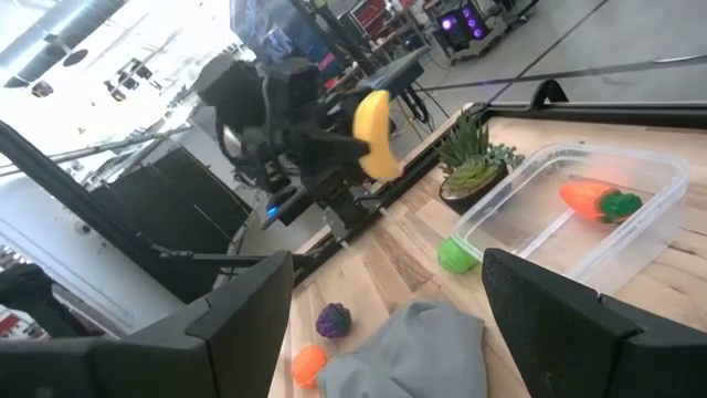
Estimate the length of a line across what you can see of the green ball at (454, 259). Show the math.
Real span ≈ 4.5 cm
Edge pixels: (439, 247), (467, 270)
Apparent span = √((467 - 439)² + (270 - 247)²) = 36 px
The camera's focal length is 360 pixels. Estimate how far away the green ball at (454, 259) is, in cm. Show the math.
Distance = focal length × real span / apparent span = 360 × 4.5 / 36 = 45.0 cm
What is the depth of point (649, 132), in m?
0.43
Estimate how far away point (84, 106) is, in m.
3.66
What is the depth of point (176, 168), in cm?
452.1
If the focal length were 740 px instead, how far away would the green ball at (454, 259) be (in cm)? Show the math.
Distance = focal length × real span / apparent span = 740 × 4.5 / 36 = 92.5 cm
